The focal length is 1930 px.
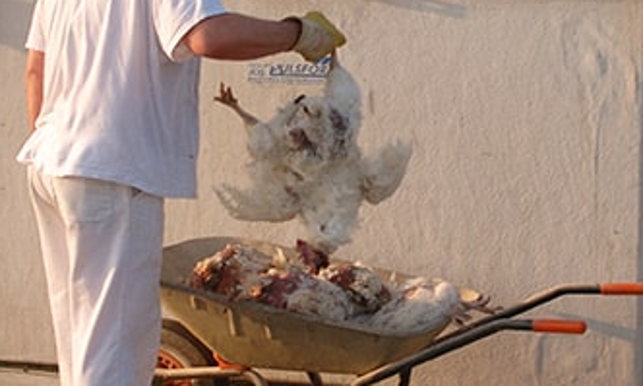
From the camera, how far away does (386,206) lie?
623 centimetres

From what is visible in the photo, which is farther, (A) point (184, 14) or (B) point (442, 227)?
(B) point (442, 227)

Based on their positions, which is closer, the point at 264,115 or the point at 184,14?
the point at 184,14

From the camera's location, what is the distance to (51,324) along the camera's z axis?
6.56 m

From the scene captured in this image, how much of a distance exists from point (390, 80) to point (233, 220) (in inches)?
27.4

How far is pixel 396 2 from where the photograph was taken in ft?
20.1

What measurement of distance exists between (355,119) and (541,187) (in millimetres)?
640

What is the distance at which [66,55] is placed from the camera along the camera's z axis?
5.29 m

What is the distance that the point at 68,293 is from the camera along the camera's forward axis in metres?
5.32

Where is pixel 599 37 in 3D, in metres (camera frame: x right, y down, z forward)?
(0.86, -0.48, 5.93)

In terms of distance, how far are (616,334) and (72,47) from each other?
1.96 m

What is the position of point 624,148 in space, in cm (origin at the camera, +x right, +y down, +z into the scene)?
(94, -14, 594)

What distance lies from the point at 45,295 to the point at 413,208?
131 centimetres

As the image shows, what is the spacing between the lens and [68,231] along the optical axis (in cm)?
524

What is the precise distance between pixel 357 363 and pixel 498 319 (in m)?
0.44

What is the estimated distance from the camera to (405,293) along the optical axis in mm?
5891

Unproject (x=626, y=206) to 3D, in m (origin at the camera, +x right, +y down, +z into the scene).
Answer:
(0.95, 0.04, 5.95)

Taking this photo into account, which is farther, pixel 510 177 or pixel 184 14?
pixel 510 177

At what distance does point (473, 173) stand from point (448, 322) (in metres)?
0.62

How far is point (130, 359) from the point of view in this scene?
208 inches

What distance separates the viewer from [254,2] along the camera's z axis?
20.5 ft
